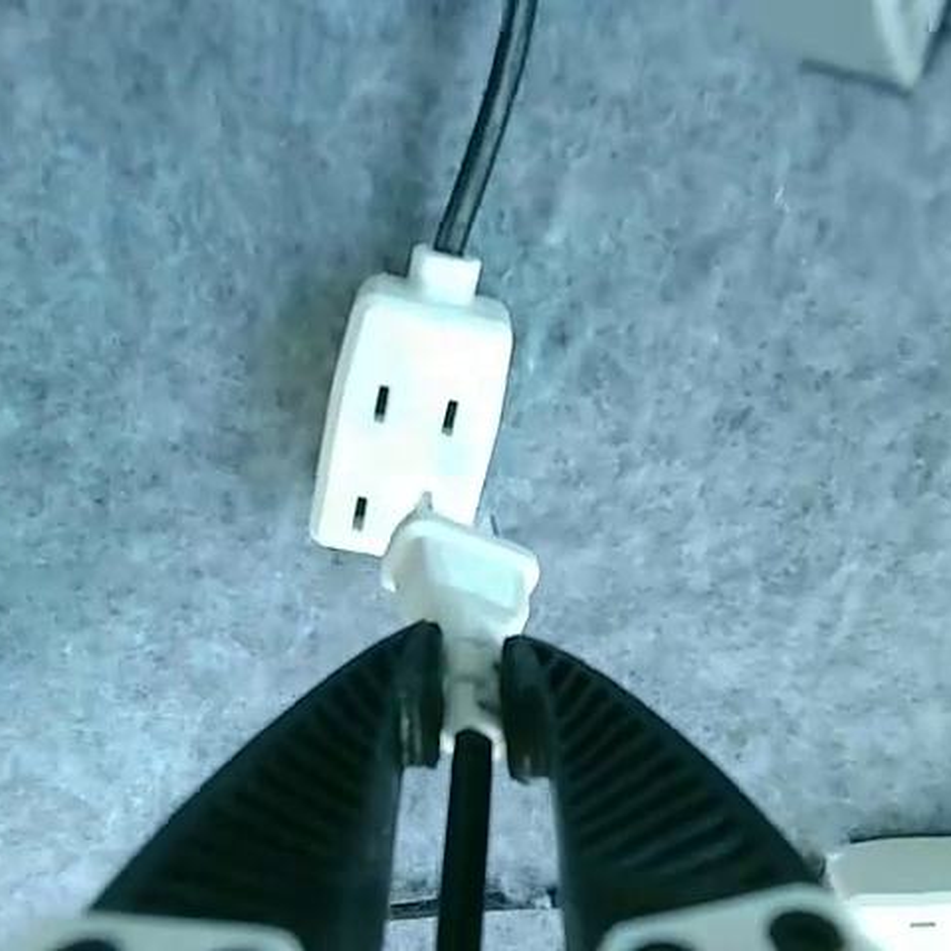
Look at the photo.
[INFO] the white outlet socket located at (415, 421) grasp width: 3 cm
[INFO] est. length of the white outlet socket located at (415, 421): 5 cm
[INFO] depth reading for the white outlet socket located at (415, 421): 16 cm
